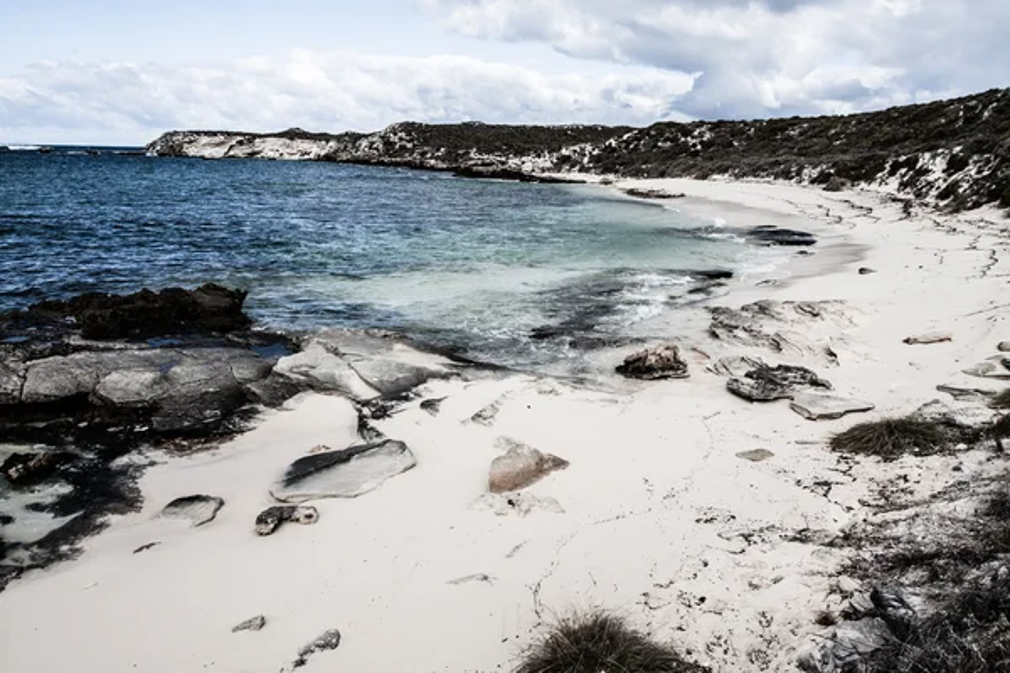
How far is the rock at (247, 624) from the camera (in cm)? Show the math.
Opposite edges: (232, 632), (265, 616)
True size ≈ 28.6 cm
Size in the image = √((265 − 232)² + (632 − 616)²) = 37 px
Focal length ≈ 600 px
Depth = focal length × true size / size in the image = 600 × 28.6 / 37 = 463.8 cm
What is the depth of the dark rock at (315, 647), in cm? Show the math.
Opposite edges: (293, 661), (341, 635)
True size ≈ 40.5 cm
Size in the image = √((341 − 293)² + (661 − 635)²) = 55 px
Depth = focal length × true size / size in the image = 600 × 40.5 / 55 = 441.8 cm
